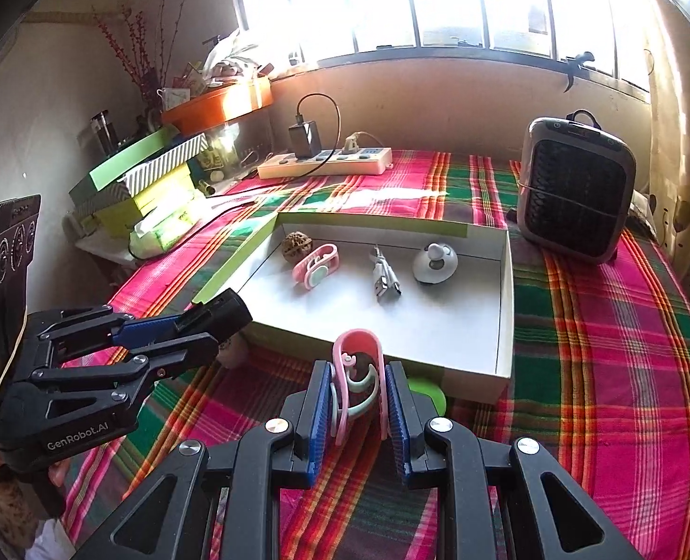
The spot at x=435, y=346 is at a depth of 0.191 m.
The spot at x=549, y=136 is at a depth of 0.182 m.
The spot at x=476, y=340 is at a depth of 0.187 m.
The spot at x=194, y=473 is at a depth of 0.051 m.
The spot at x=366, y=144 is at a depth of 0.556 m.
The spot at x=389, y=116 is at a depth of 0.551 m.
